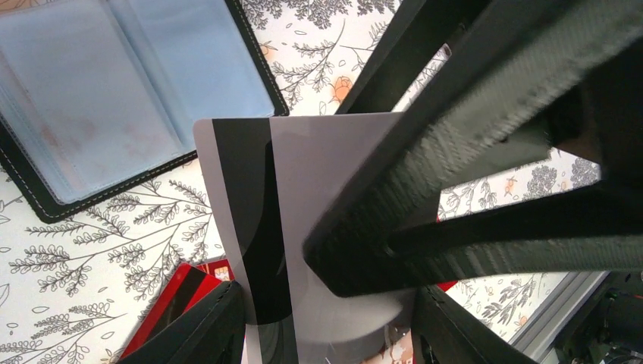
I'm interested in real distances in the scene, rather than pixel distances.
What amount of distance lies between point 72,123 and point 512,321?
420 millimetres

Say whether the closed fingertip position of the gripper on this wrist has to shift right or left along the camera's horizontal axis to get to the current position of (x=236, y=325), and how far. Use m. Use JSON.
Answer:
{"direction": "left", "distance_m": 0.026}

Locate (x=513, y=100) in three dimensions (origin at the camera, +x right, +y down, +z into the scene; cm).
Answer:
(2.6, -1.1, 4.5)

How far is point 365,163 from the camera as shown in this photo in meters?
0.06

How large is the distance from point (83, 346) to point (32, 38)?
0.17 m

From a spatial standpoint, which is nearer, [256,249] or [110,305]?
[256,249]

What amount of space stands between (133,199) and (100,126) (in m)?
0.05

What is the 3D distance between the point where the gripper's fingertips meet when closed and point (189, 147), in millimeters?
146

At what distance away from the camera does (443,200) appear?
0.993 ft

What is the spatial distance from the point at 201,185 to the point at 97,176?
5.7 cm

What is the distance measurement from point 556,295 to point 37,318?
47.7 cm

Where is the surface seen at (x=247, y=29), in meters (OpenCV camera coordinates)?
(-0.051, -0.103, 0.221)

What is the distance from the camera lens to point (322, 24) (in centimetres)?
24.9

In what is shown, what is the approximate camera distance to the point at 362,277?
2.53 inches

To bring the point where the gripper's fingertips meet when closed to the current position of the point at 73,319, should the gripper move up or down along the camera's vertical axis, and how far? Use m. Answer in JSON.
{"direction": "down", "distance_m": 0.044}

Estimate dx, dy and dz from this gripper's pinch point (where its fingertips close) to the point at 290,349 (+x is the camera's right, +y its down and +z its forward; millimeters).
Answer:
(-11, 15, 1)

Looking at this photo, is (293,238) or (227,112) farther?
(227,112)

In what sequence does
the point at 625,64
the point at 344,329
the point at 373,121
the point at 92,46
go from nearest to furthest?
the point at 625,64
the point at 373,121
the point at 344,329
the point at 92,46

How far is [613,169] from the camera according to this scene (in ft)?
0.20

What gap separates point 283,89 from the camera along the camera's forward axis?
23.6 cm

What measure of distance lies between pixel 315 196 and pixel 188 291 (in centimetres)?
16.9

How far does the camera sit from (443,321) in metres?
0.07

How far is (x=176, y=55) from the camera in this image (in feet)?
0.65

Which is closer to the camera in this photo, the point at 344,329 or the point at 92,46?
the point at 344,329

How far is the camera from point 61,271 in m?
0.18

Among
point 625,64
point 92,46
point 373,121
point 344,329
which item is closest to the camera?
point 625,64

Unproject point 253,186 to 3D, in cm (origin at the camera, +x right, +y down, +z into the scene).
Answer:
(-1.6, 0.1, 7.5)
